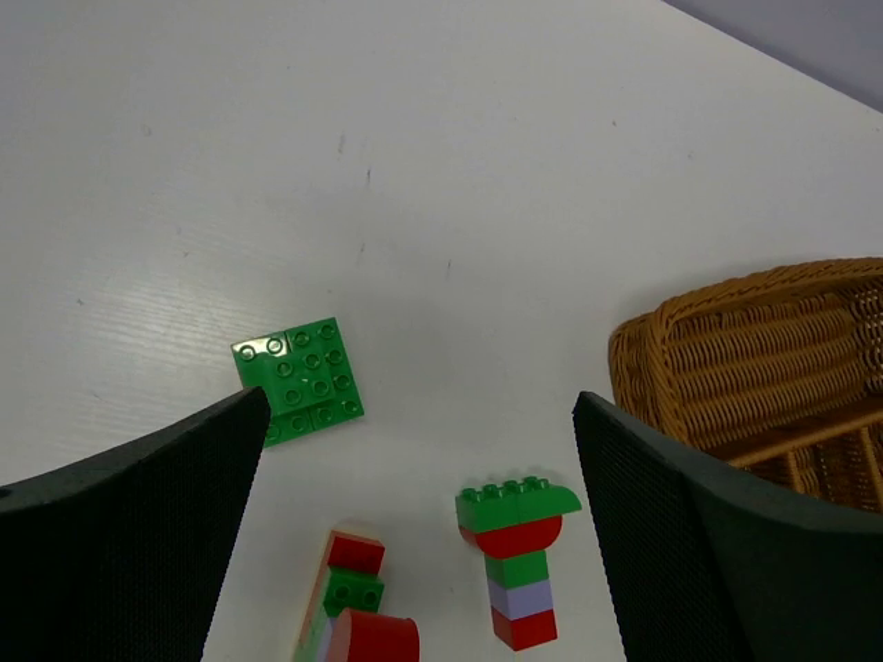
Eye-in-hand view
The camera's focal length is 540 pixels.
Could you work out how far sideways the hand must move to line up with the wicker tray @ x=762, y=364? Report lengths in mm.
282mm to the right
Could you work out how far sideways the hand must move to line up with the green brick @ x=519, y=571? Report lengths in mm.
57mm to the right
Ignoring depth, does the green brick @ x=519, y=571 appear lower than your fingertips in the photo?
yep
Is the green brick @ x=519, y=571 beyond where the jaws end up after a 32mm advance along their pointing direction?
nope
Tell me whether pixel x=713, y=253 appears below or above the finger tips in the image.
above
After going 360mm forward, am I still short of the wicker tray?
nope
